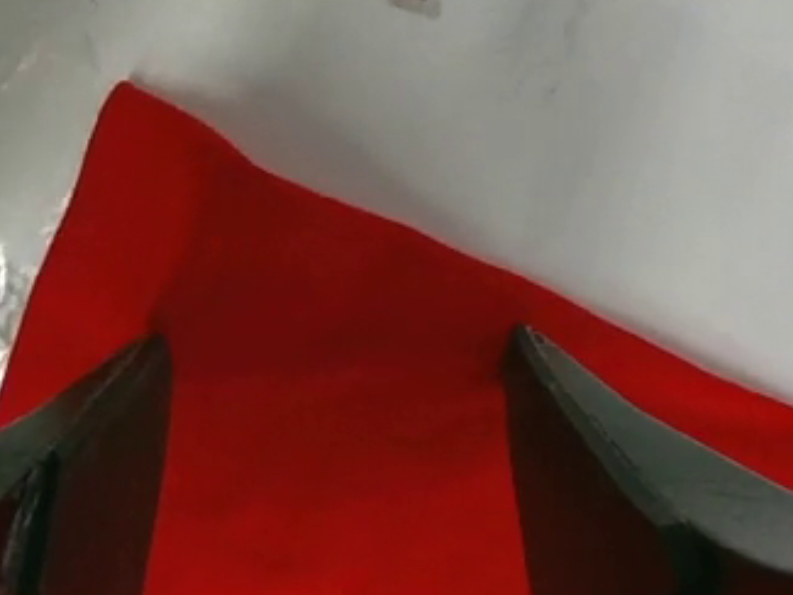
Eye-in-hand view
What is the depth value of the red cloth at (330, 554)? 6.4 inches.
